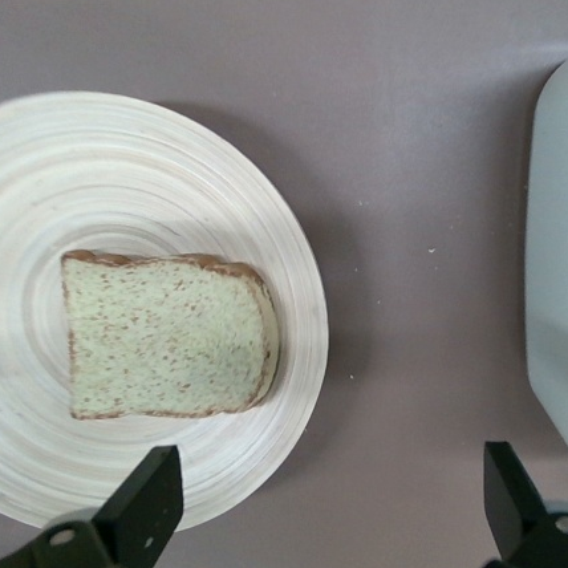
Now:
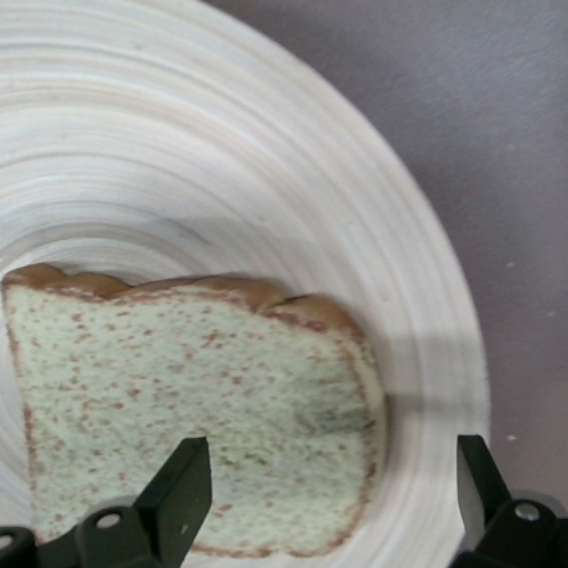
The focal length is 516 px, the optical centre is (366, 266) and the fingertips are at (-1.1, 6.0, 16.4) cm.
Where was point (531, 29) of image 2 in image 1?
[376, 140]
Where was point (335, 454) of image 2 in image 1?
[247, 347]
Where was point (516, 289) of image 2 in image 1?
[359, 286]
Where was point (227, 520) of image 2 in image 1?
[187, 394]
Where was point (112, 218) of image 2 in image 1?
[123, 221]
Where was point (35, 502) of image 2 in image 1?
[72, 390]
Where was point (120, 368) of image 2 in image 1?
[127, 304]
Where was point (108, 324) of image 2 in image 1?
[121, 279]
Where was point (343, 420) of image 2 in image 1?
[251, 326]
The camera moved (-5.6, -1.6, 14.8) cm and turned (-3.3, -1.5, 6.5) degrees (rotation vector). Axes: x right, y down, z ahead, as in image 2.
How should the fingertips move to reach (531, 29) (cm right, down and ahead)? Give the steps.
Same point in image 1: (376, 140)
Lens distortion: small
Corrected for the turn = (376, 140) rotated by (3.3, 1.5, -6.5) degrees = (373, 107)
Parallax in x = 373 - 531 = -158 px
Pixels from centre = 373 - 366 = 7 px
Depth = (focal length * move right - pixels from centre * move ahead) / parallax = (516 * (-5.6) - 7 * 14.8) / (-158) = (-2889.6 - 103.6) / (-158) = -2993.2 / (-158) = 18.9 cm
Right of the camera = (x - centre x) * depth / focal length = (531 - 366) * 18.9 / 516 = 6.0 cm
Down from the camera = (y - centre y) * depth / focal length = (29 - 266) * 18.9 / 516 = -8.7 cm
Offset = (right, down, depth) - fingertips = (6.0, -8.7, 18.9) - (-1.1, 6.0, 16.4) = (7.1, -14.7, 2.5) cm
Is that point where the fingertips would close? no
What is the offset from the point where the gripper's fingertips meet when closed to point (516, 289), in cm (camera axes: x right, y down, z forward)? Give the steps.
Same point in image 1: (359, 286)
Lens distortion: small
Corrected for the turn = (359, 286) rotated by (3.3, 1.5, -6.5) degrees = (373, 256)
Parallax in x = 373 - 516 = -143 px
Pixels from centre = 373 - 366 = 7 px
Depth = (focal length * move right - pixels from centre * move ahead) / parallax = (516 * (-5.6) - 7 * 14.8) / (-143) = (-2889.6 - 103.6) / (-143) = -2993.2 / (-143) = 20.9 cm
Right of the camera = (x - centre x) * depth / focal length = (516 - 366) * 20.9 / 516 = 6.1 cm
Down from the camera = (y - centre y) * depth / focal length = (289 - 266) * 20.9 / 516 = 0.9 cm
Offset = (right, down, depth) - fingertips = (6.1, 0.9, 20.9) - (-1.1, 6.0, 16.4) = (7.2, -5.1, 4.5) cm
Is that point where the fingertips would close? no
